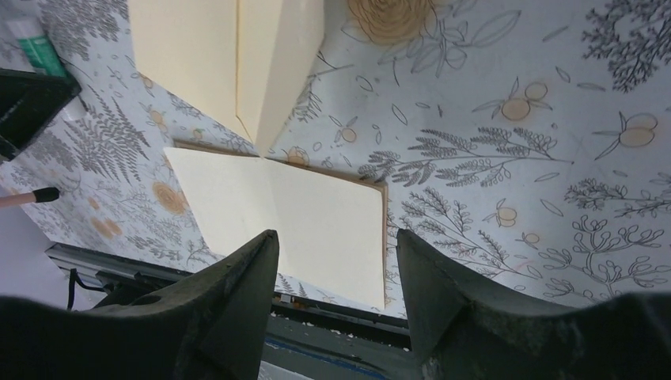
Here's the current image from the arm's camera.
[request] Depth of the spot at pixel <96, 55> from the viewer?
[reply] Roughly 26.6 centimeters
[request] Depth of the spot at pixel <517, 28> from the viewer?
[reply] Roughly 13.8 centimeters
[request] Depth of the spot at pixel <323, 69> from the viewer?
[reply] Roughly 18.7 centimeters
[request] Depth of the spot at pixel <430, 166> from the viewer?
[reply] Roughly 19.2 centimeters
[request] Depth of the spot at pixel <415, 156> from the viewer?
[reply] Roughly 19.2 centimeters
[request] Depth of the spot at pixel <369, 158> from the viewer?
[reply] Roughly 20.7 centimeters
